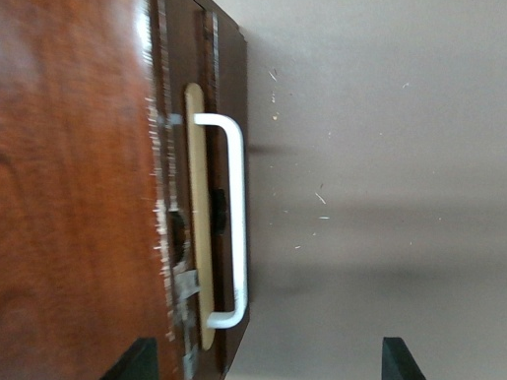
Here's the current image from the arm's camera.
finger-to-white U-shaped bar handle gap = 5.5in
